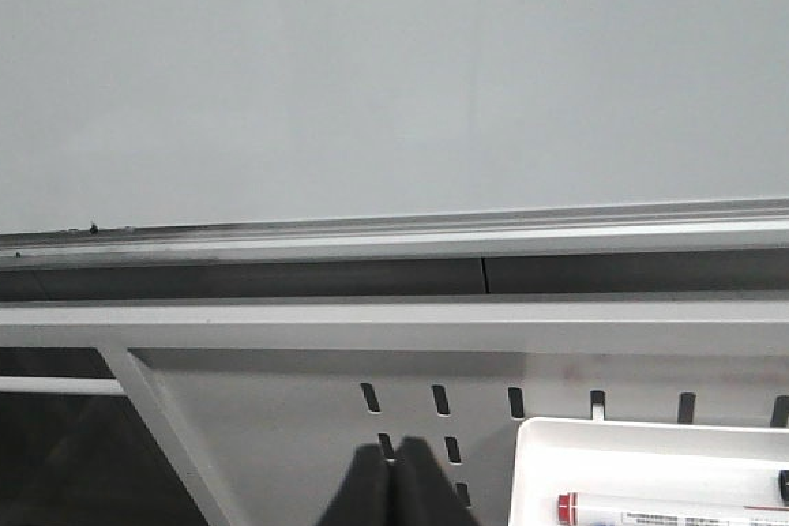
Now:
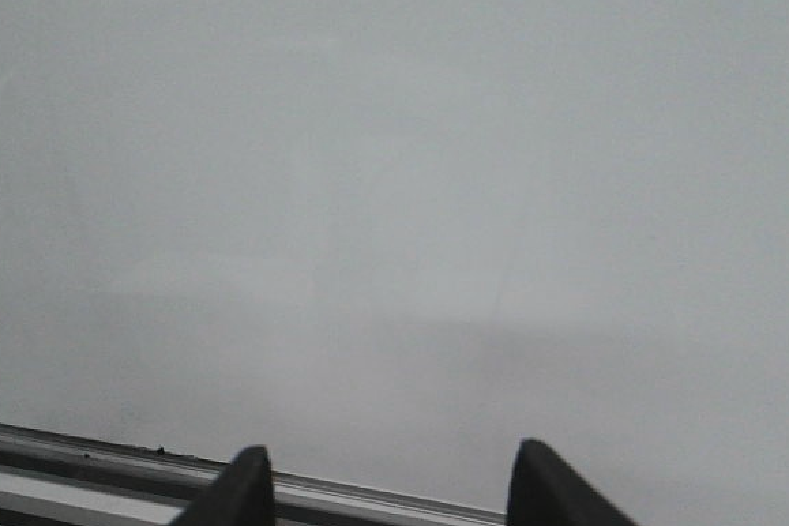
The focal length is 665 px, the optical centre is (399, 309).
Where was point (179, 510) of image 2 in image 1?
[139, 307]
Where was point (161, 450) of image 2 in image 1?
[94, 228]
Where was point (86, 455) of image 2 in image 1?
[17, 254]
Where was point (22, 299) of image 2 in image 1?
out of view
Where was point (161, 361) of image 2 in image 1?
[60, 97]
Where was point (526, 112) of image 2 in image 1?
out of view
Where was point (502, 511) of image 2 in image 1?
[498, 212]
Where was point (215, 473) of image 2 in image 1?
[163, 242]
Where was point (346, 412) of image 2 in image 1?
[291, 113]
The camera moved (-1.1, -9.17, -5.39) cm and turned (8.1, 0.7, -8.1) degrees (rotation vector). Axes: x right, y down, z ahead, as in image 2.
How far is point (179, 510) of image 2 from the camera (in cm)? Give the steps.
In image 1: (139, 307)
Lens distortion: small
Without the rotation = (139, 307) rotated by (-8.1, -0.7, 8.1) degrees = (124, 364)
Shift in y = 364 - 510 = -146 px
Pixels from centre = 364 - 309 = 55 px
Depth = (focal length * move down - pixels from centre * move ahead) / shift = (665 * (-9.17) - 55 * (-5.39)) / (-146) = (-6098.05 - (-296.45)) / (-146) = -5801.6 / (-146) = 39.7 cm
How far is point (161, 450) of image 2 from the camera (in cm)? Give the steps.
In image 1: (94, 228)
Lens distortion: small
Without the rotation = (94, 228) rotated by (-8.1, -0.7, 8.1) degrees = (96, 280)
Shift in y = 280 - 450 = -170 px
Pixels from centre = 280 - 309 = -29 px
Depth = (focal length * move down - pixels from centre * move ahead) / shift = (665 * (-9.17) - (-29) * (-5.39)) / (-170) = (-6098.05 - 156.31) / (-170) = -6254.36 / (-170) = 36.8 cm
